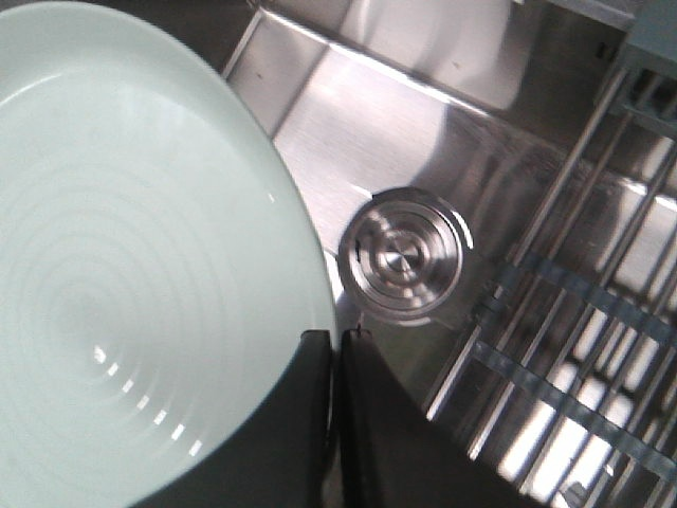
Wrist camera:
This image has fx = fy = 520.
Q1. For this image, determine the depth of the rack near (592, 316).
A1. 0.348 metres.

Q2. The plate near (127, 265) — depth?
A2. 0.161 metres.

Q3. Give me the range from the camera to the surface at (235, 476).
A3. 0.064 metres.

